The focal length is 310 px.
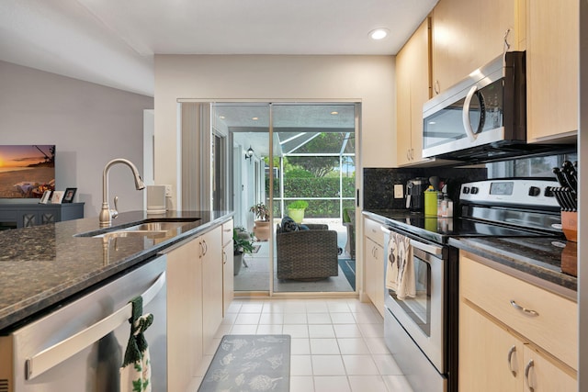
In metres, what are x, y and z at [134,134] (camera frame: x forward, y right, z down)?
(4.63, -2.40, -0.93)

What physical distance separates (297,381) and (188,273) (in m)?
0.92

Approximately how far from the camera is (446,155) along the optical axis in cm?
207

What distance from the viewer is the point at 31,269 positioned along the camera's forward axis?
2.61 feet

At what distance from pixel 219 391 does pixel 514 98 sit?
2102 mm

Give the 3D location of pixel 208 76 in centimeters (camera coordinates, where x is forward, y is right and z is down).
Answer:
(304, -85, -118)

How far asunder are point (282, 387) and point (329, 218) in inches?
76.6

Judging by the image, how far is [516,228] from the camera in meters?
1.64

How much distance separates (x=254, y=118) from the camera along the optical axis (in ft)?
10.9

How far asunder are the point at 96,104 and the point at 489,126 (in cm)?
512

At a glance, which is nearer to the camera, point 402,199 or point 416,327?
point 416,327

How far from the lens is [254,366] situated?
6.43 feet

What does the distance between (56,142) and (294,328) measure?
4.51 metres

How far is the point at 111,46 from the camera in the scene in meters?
3.13

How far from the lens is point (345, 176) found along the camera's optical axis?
3330 millimetres

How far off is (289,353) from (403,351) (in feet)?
2.46

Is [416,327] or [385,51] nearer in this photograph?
[416,327]

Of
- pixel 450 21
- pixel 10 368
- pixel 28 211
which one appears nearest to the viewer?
pixel 10 368

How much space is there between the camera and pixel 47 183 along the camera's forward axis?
4.46 m

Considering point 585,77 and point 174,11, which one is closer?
point 585,77

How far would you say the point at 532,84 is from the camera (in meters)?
1.30

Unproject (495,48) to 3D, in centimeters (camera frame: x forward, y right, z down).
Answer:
(153, 100, -73)

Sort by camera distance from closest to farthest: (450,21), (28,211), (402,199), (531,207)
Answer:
(531,207) < (450,21) < (402,199) < (28,211)
